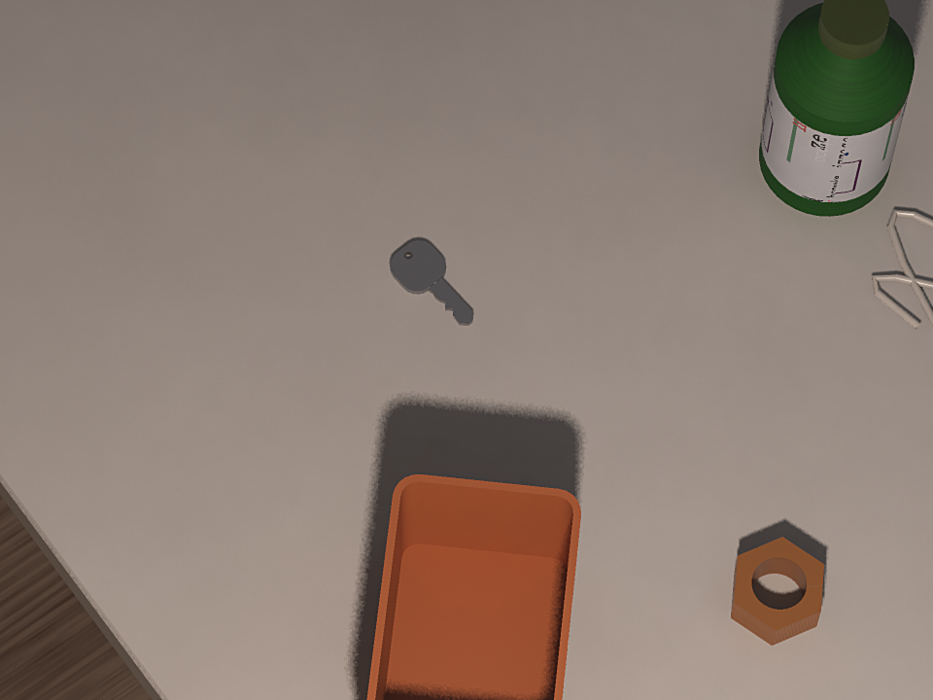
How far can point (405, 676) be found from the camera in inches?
64.09

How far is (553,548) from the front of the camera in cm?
164.1

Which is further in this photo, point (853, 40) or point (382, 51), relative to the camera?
point (382, 51)

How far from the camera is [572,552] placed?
1572mm

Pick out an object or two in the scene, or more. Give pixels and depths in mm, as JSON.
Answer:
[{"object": "nut", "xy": [786, 565], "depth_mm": 1640}, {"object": "key", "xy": [428, 277], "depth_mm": 1706}]

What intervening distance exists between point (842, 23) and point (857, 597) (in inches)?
10.08

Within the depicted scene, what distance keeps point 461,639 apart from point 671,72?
30.3cm

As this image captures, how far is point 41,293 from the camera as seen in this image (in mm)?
1705

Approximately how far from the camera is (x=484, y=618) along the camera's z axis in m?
1.639

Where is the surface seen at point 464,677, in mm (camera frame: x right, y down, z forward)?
(-1, 144, 1628)

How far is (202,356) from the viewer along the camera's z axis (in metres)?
1.693

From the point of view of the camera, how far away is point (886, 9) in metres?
1.613

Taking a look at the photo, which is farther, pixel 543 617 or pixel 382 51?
pixel 382 51

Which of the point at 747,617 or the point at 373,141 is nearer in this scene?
the point at 747,617

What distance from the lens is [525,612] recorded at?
1.640 meters

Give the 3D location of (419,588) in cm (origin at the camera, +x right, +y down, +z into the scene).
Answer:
(-2.1, 10.6, 164.5)

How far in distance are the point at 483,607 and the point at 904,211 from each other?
278 millimetres

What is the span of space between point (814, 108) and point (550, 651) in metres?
0.268
